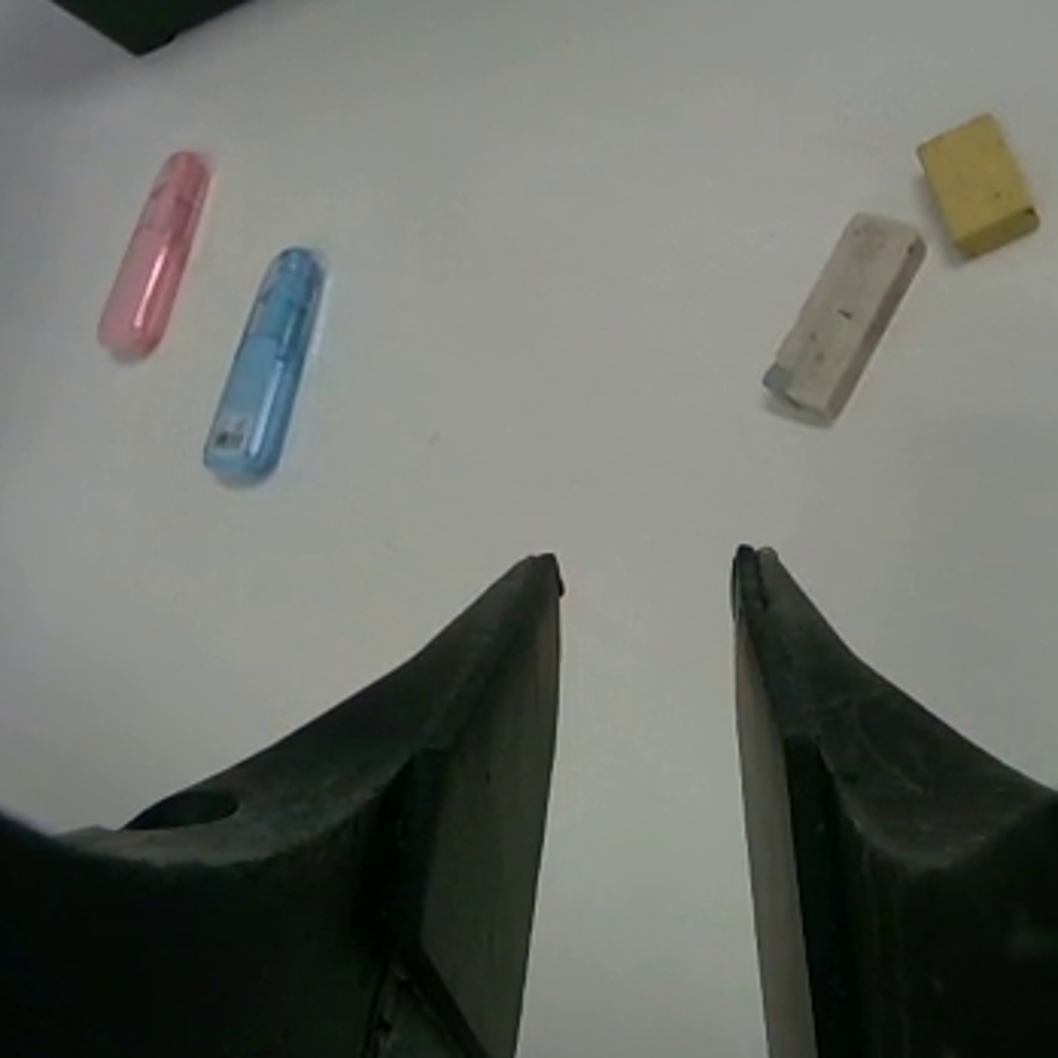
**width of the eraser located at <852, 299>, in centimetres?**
2.2 centimetres

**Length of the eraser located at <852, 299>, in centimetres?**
5.7 centimetres

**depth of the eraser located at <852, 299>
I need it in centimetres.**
31.8 centimetres

